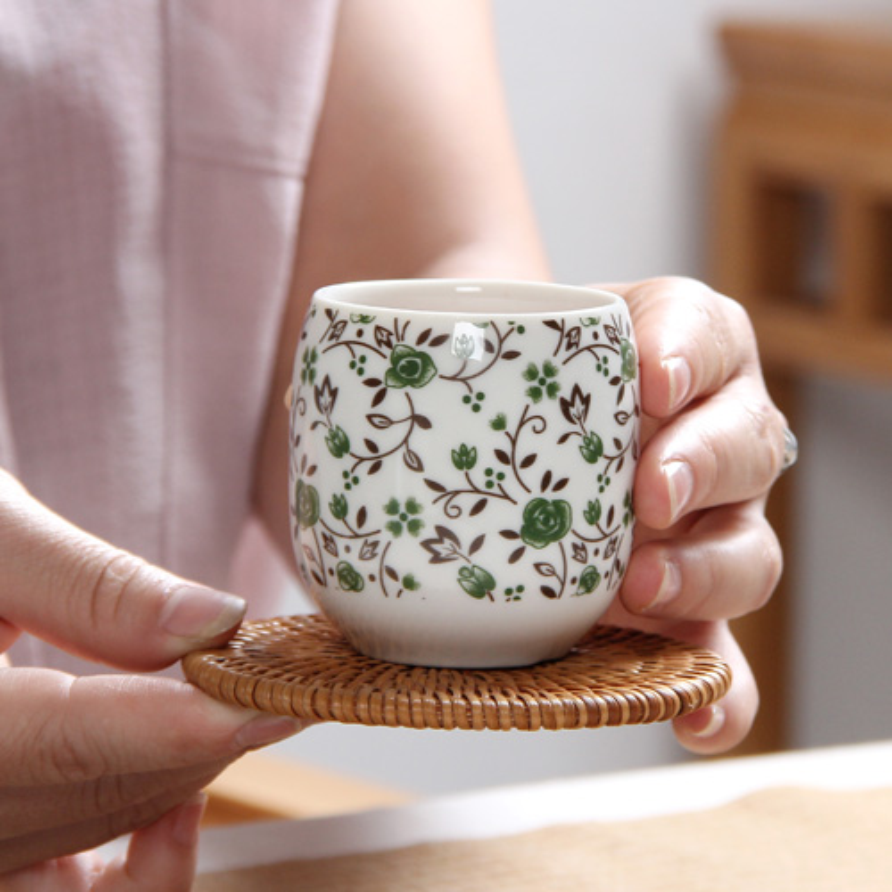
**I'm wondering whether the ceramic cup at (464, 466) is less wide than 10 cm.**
yes

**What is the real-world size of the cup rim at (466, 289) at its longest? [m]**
around 0.069 m

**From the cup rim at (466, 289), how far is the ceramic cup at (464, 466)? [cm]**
around 6.0 cm

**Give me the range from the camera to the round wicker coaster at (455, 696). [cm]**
around 43.8 cm

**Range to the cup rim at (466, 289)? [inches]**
around 19.6 in

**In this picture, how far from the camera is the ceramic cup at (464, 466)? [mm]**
around 452 mm

